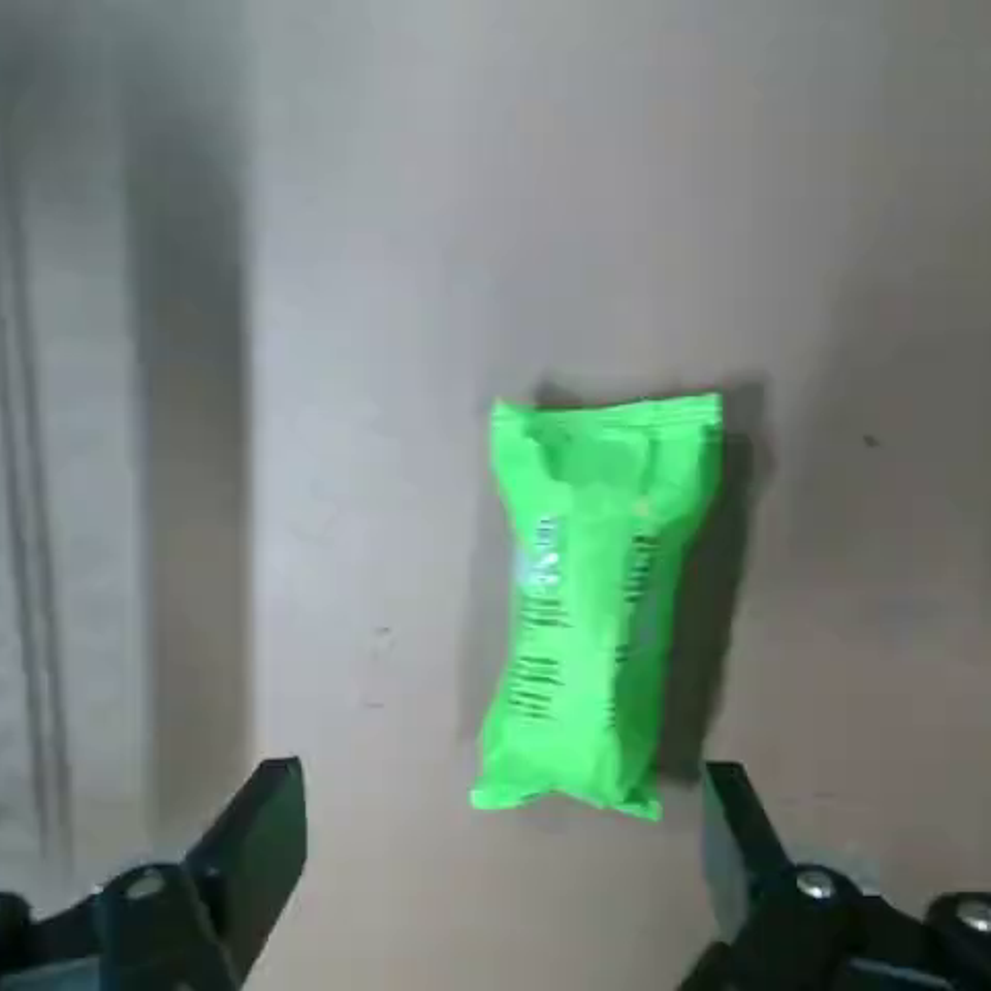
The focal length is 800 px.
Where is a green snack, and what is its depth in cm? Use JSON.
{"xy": [605, 490], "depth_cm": 19.5}
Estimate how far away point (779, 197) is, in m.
0.195
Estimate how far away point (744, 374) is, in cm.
20.8
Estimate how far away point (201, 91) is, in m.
0.221
